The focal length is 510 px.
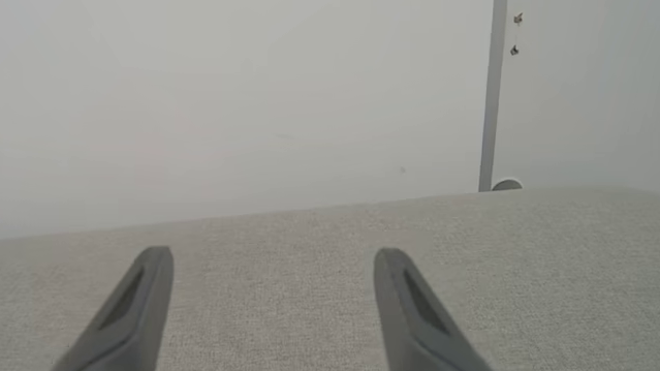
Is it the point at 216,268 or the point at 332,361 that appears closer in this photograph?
the point at 332,361

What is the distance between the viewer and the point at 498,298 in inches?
13.69

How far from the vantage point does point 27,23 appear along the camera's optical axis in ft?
1.716

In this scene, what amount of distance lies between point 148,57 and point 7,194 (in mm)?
262

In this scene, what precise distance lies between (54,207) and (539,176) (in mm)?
651

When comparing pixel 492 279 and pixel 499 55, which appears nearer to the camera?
pixel 492 279

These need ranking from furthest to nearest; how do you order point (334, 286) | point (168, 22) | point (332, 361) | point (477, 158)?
point (477, 158)
point (168, 22)
point (334, 286)
point (332, 361)

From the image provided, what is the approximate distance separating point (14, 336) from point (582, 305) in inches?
14.62

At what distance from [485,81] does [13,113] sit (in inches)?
22.02

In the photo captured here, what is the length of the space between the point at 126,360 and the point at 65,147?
591 millimetres

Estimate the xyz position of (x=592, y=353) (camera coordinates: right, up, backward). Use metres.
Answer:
(0.145, -0.094, -0.305)

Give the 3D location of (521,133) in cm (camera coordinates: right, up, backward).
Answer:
(25.1, 6.8, -71.0)

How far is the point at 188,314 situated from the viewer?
1.106ft

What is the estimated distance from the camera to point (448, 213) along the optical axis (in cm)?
45.6

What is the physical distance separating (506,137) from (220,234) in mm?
438

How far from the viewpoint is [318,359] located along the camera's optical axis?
0.301 metres

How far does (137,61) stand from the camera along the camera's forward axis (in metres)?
0.559

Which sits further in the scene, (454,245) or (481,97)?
(481,97)

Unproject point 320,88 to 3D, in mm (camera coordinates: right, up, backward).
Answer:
(-11, 113, -602)

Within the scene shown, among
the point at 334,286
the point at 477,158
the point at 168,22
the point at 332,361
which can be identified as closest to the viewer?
the point at 332,361

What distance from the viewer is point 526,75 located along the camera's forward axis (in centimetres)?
67.3

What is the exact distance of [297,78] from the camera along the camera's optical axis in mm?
594

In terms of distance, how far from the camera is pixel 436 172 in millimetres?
670
